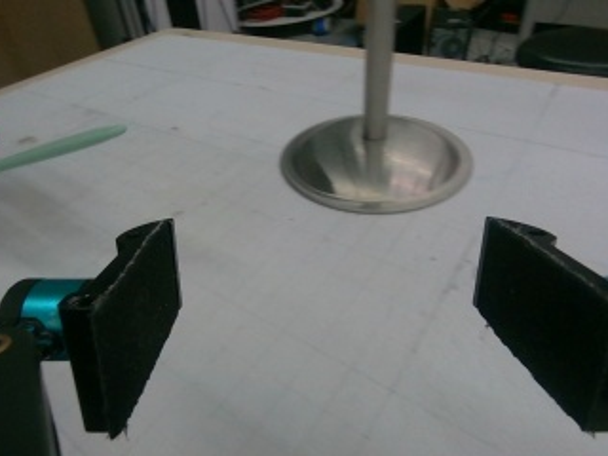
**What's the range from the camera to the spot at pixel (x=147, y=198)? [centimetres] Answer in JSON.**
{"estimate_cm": 31.1}

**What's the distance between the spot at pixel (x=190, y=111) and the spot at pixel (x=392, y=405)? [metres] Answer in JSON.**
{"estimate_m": 0.361}

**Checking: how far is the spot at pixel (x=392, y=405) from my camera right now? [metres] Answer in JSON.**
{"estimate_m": 0.179}

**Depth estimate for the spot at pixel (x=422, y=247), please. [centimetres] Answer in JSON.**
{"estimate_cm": 25.2}

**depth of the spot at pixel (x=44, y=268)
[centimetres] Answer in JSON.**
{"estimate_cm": 25.8}

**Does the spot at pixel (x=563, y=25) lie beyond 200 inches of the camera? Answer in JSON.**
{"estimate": false}

